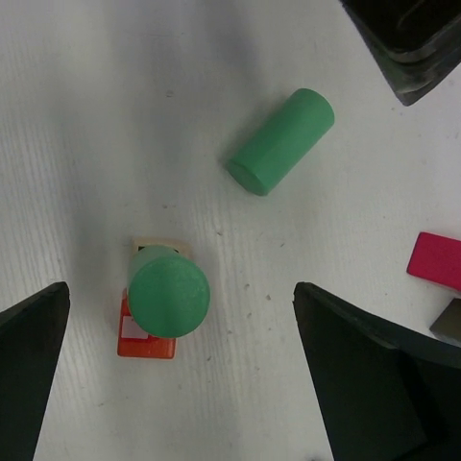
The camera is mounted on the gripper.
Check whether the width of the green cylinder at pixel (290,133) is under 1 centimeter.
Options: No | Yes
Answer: No
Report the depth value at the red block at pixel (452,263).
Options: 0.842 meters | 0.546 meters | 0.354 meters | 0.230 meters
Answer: 0.230 meters
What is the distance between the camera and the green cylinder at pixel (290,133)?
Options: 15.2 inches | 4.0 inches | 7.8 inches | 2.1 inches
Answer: 7.8 inches
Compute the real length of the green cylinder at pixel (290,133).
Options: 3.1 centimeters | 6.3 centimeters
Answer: 6.3 centimeters
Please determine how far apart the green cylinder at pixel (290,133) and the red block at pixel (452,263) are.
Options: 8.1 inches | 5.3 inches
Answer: 5.3 inches
